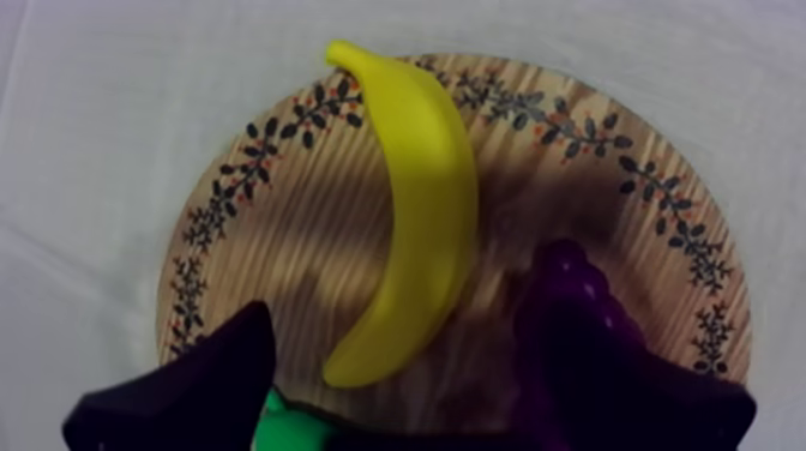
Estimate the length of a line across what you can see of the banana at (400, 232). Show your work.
Real span ≈ 13.3 cm
Opposite edges: (400, 369), (402, 63)
Span in pixels = sqrt((402 - 400)^2 + (369 - 63)^2) = 306 px
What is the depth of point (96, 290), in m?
0.251
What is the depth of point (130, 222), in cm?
24.3
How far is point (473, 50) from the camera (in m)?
0.210
